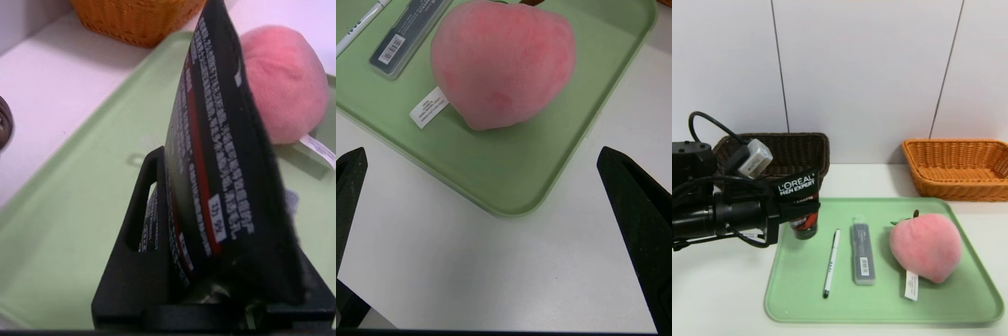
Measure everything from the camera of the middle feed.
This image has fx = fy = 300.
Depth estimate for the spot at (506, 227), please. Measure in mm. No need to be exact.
About 293 mm from the camera.
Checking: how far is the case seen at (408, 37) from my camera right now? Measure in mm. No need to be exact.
The camera is 309 mm from the case seen at (408, 37).
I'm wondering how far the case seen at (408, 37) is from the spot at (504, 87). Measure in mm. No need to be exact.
Around 142 mm.
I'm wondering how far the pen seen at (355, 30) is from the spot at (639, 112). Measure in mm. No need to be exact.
The distance is about 314 mm.
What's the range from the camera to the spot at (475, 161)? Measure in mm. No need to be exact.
Depth: 301 mm.
